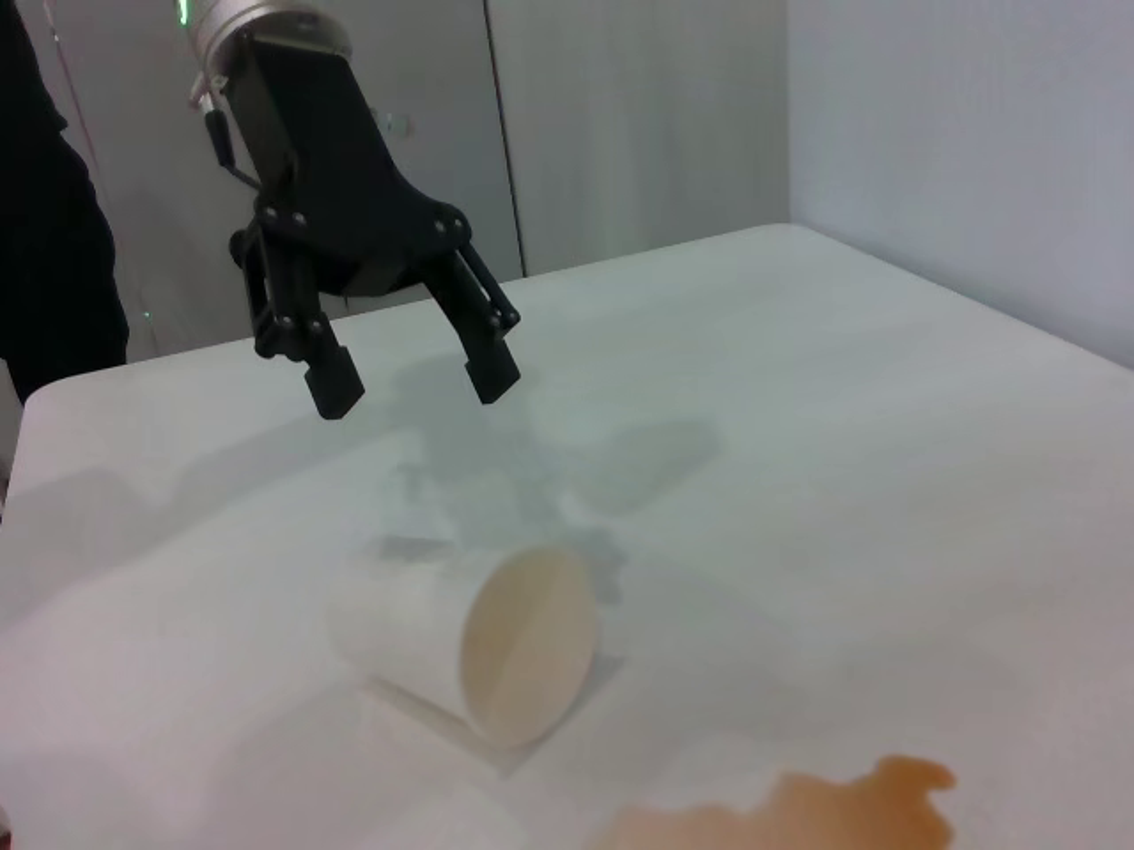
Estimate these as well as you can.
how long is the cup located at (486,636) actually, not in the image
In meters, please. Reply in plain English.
Looks like 0.101 meters.

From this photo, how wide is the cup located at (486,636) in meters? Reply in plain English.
0.055 meters wide.

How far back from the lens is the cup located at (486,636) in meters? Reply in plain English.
Maybe 0.362 meters.

